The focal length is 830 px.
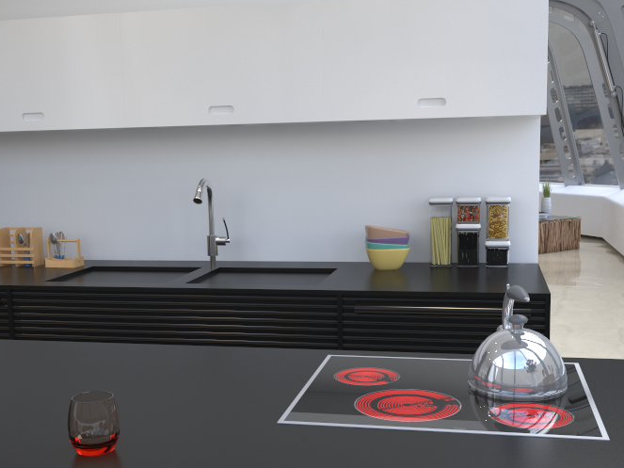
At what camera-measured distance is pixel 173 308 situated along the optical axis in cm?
342

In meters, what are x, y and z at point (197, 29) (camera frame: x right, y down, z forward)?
(-0.51, -0.91, 3.75)

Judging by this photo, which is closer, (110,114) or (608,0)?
(110,114)

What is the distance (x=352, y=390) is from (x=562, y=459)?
21.9 inches

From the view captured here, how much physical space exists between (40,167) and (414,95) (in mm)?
2017

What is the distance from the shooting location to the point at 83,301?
3487 mm

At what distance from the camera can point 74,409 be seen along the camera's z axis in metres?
1.50

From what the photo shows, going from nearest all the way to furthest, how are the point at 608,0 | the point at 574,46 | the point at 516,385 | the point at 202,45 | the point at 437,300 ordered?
the point at 516,385 < the point at 437,300 < the point at 202,45 < the point at 608,0 < the point at 574,46

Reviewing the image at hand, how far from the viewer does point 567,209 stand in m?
12.6

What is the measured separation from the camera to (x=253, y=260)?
4.16m

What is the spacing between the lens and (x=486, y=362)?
1866 millimetres

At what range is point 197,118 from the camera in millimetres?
3788

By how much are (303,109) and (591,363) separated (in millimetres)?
1950

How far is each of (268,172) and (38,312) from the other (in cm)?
128

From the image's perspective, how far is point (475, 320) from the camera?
3169 mm

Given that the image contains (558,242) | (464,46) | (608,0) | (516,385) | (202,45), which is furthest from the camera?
(558,242)

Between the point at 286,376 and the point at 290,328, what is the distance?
50.3 inches

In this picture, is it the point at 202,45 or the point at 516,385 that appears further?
the point at 202,45

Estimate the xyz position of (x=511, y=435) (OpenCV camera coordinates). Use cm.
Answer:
(38, 39, 159)

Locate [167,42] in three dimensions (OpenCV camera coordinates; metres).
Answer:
(-0.65, -0.86, 3.78)

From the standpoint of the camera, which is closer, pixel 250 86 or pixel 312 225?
pixel 250 86

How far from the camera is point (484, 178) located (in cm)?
389

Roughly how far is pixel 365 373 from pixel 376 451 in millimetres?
525
